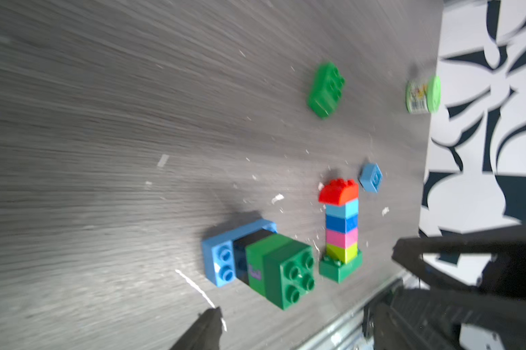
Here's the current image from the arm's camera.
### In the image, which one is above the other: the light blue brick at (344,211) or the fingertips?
the light blue brick at (344,211)

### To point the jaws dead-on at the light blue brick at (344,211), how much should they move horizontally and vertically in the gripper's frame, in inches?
right 2.4 in and down 2.3 in

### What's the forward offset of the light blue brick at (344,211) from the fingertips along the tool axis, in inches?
about 7.1 in

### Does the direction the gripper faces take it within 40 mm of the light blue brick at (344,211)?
no

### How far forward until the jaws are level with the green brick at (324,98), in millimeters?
about 206 mm

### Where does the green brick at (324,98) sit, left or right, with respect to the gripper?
right

